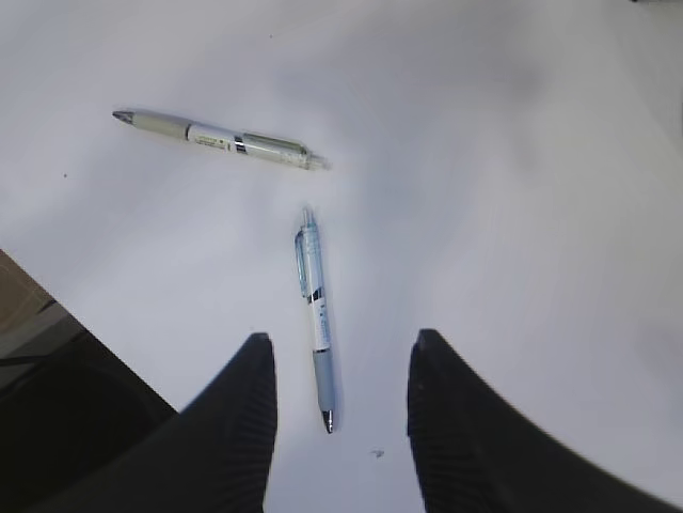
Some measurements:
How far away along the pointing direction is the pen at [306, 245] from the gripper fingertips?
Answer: 218 mm.
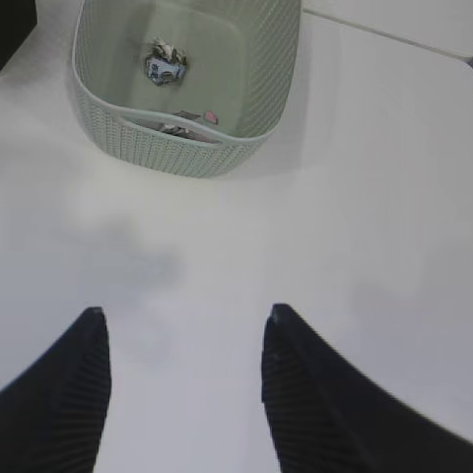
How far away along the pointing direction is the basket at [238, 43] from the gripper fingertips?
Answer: 388 mm.
